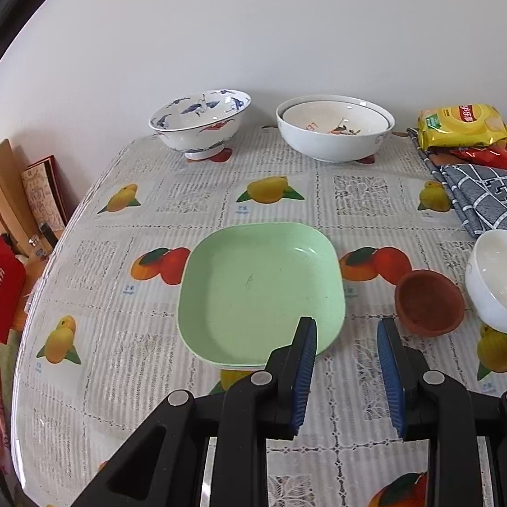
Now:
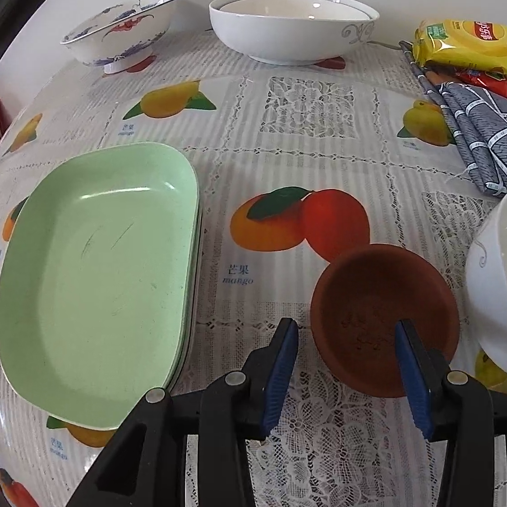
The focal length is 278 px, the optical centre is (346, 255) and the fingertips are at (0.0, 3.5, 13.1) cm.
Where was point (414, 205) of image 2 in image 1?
[433, 251]
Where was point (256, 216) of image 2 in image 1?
[350, 263]
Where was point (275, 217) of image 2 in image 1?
[361, 263]
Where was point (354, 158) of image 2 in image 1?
[395, 227]
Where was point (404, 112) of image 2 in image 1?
[419, 192]
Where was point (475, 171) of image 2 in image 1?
[467, 224]
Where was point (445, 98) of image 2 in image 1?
[444, 176]
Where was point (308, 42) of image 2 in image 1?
[353, 149]
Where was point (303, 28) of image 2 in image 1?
[349, 141]
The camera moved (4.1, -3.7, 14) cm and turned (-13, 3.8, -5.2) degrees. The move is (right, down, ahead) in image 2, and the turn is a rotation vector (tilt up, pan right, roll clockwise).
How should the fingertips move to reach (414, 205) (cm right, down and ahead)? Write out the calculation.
Match in image 1: (433, 251)
Lens distortion: small
Corrected for the turn = (433, 251) rotated by (13, -3.8, 5.2) degrees = (418, 195)
Shift in y = 195 − 205 = -10 px
Pixels from centre = 195 − 255 = -60 px
Depth = (focal length × move down − pixels from centre × move ahead) ÷ shift = (278 × (-3.7) − (-60) × 14) ÷ (-10) = (-1028.6 − (-840)) ÷ (-10) = -188.6 ÷ (-10) = 18.9 cm
Right of the camera ≈ 4.8 cm
Down from the camera ≈ -3.6 cm
Offset = (right, down, depth) − fingertips = (4.8, -3.6, 18.9) − (0.0, 3.5, 13.1) = (4.8, -7.1, 5.8) cm
Between the fingers? no
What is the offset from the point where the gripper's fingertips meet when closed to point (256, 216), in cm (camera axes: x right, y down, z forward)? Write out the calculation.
Match in image 1: (350, 263)
Lens distortion: small
Corrected for the turn = (350, 263) rotated by (13, -3.8, 5.2) degrees = (334, 199)
Shift in x = 334 − 256 = 78 px
Pixels from centre = 334 − 346 = -12 px
Depth = (focal length × move right − pixels from centre × move ahead) ÷ shift = (278 × 4.1 − (-12) × 14) ÷ 78 = (1139.8 − (-168)) ÷ 78 = 1307.8 ÷ 78 = 16.8 cm
Right of the camera ≈ -5.7 cm
Down from the camera ≈ -2.5 cm
Offset = (right, down, depth) − fingertips = (-5.7, -2.5, 16.8) − (0.0, 3.5, 13.1) = (-5.7, -6.0, 3.7) cm
Between the fingers? no
